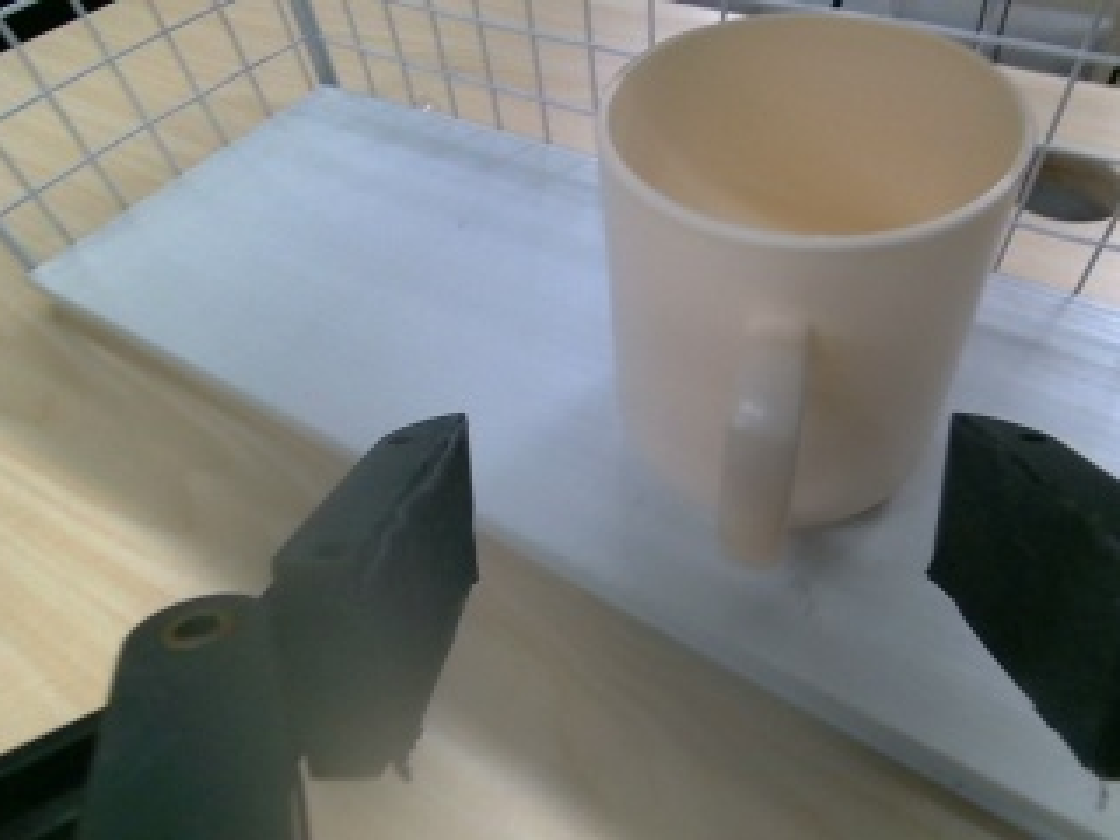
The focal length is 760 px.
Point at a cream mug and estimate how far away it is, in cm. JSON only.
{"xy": [810, 264], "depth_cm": 12.3}
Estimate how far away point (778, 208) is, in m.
0.194
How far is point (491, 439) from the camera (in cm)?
21.6
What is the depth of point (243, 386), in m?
0.235
